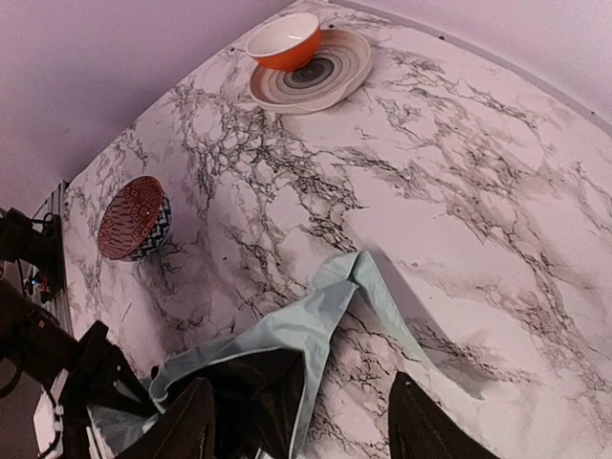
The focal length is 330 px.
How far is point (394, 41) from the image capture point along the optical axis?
435 mm

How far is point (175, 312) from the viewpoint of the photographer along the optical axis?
0.349 meters

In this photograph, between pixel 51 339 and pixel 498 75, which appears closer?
pixel 51 339

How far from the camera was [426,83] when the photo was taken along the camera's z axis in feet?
1.223

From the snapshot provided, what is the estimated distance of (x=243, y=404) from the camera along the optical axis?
0.261m

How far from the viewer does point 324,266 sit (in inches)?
12.19

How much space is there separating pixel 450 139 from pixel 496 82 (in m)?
0.121

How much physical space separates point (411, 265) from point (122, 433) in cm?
31.2

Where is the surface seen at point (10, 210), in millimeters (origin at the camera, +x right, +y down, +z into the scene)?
(-490, -28, 411)

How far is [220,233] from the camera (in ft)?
1.238

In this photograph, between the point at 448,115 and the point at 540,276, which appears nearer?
the point at 540,276

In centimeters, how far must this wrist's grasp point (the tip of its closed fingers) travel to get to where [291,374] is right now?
18.4

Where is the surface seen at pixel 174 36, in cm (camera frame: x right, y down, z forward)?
(-25.6, -39.4, 57.3)

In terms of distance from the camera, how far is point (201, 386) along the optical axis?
0.085 metres

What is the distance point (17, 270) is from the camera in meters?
0.553

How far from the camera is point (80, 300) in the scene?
0.424 metres

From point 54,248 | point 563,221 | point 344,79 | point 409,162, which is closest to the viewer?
point 563,221

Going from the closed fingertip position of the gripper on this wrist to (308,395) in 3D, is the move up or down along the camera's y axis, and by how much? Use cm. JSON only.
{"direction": "down", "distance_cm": 8.9}

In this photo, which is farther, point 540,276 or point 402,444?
point 540,276

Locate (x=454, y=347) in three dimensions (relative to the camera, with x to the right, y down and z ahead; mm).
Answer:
(127, 97, 235)

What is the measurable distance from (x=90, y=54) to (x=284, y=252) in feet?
1.864

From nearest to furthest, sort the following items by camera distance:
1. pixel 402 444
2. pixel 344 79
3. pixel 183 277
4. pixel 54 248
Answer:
pixel 402 444
pixel 183 277
pixel 344 79
pixel 54 248

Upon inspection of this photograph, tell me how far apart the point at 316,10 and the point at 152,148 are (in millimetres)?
417

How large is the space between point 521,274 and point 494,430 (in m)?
0.132

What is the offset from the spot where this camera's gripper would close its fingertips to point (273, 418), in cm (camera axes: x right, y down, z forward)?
(-2.3, 11.2, 15.6)

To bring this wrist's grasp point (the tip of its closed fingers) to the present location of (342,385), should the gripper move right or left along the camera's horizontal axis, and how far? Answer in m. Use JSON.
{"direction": "right", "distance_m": 0.036}

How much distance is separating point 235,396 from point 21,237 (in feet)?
1.535
